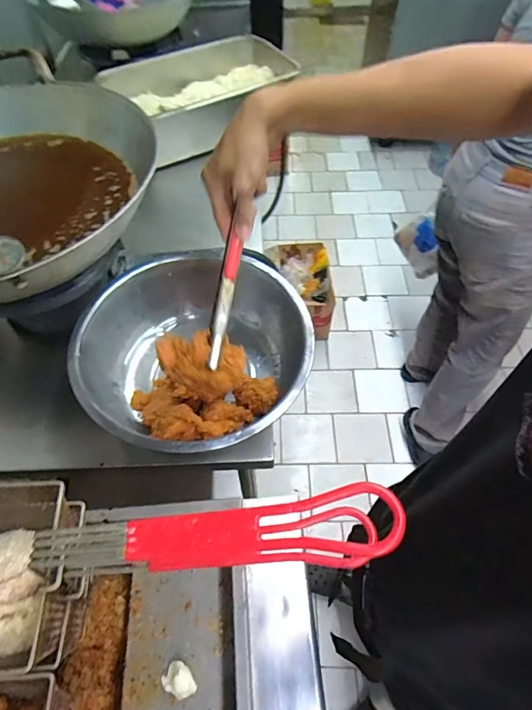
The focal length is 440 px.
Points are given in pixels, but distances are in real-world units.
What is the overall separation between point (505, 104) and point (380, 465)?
1378 mm

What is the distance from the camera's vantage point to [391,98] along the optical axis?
423 millimetres

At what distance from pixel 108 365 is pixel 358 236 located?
6.426 ft

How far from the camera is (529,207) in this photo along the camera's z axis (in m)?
1.000

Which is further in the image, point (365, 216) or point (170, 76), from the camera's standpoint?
point (365, 216)

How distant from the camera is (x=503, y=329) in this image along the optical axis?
1.227 meters

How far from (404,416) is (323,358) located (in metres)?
0.403

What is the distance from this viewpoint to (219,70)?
1431 mm

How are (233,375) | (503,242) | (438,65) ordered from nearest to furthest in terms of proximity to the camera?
1. (438,65)
2. (233,375)
3. (503,242)

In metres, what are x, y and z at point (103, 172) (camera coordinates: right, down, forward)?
(-0.297, -0.332, 0.800)

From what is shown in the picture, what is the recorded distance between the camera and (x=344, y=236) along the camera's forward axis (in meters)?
2.409

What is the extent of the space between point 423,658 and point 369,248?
84.75 inches

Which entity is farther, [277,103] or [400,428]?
[400,428]

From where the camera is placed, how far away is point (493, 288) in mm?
1138

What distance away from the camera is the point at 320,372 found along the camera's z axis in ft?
5.960

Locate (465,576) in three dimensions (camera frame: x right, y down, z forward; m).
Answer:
(0.144, 0.160, 0.313)

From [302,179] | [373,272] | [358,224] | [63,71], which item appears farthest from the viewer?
[302,179]

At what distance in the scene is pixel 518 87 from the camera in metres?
0.392

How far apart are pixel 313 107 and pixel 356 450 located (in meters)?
1.391

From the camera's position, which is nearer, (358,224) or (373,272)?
(373,272)

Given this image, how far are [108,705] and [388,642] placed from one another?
0.514m

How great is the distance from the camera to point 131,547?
0.324 metres

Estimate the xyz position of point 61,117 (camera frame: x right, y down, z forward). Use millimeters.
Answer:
(-424, -491, 914)
